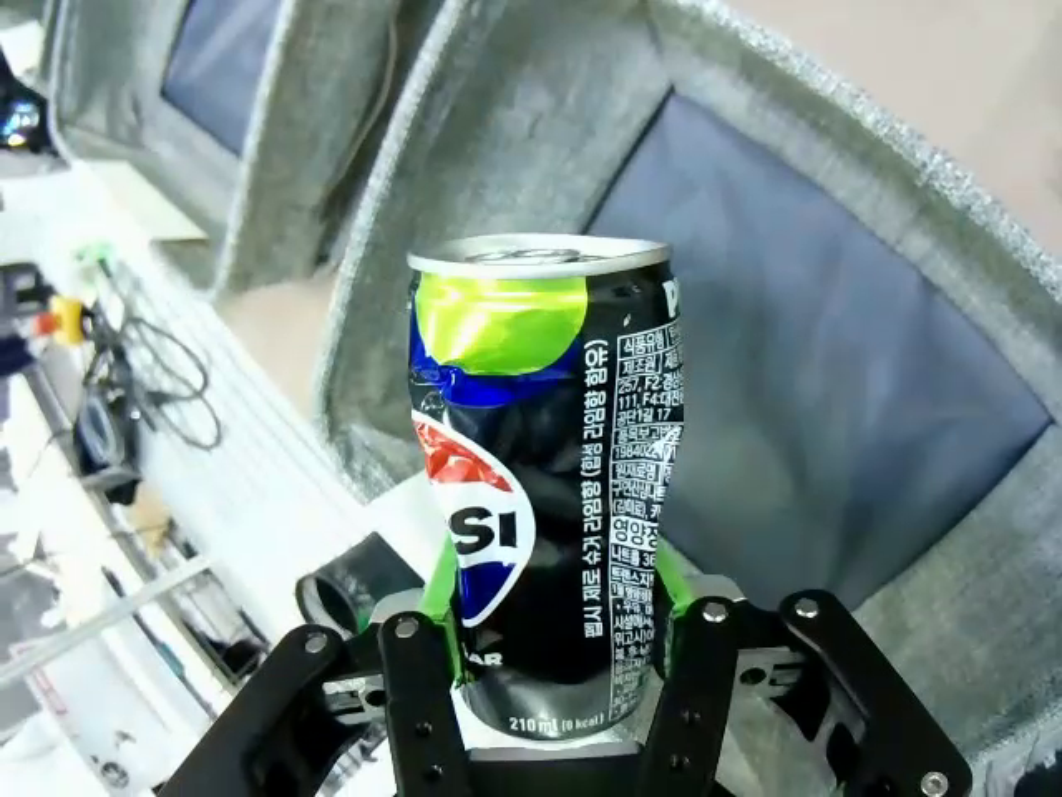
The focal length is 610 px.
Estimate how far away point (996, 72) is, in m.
0.16
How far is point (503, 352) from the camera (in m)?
0.09
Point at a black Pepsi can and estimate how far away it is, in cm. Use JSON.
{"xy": [548, 482], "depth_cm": 10.0}
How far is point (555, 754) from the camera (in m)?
0.08
